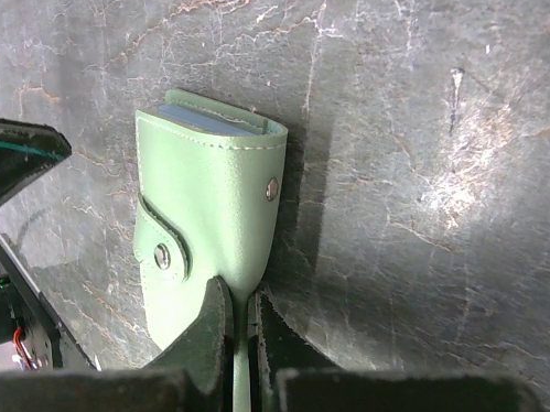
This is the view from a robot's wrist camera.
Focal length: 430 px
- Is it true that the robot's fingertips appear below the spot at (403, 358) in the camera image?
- no
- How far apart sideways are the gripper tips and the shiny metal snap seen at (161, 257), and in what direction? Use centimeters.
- left 3.1 centimeters
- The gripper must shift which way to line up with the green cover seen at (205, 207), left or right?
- left
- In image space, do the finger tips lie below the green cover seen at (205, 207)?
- yes
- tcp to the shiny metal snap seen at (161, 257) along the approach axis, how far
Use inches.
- 0.7 inches
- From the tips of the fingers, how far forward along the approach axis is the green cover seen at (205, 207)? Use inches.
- 0.5 inches
